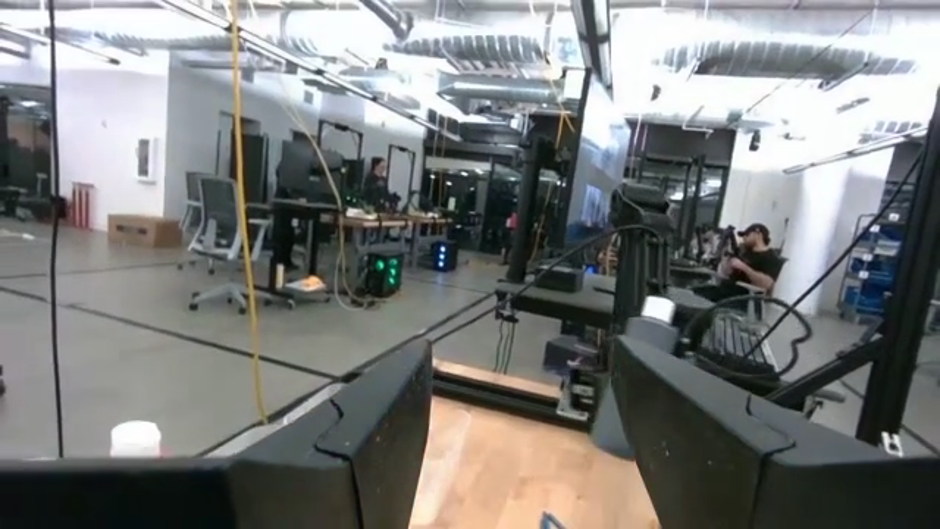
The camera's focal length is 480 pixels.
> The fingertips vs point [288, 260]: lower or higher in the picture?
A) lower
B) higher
A) lower
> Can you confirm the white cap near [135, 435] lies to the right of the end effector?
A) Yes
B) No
B) No
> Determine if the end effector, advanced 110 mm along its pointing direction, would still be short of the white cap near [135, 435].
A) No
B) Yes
B) Yes
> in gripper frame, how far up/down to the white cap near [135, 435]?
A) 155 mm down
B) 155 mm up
A) 155 mm down
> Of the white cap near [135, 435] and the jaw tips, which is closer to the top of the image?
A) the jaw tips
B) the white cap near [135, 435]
A) the jaw tips
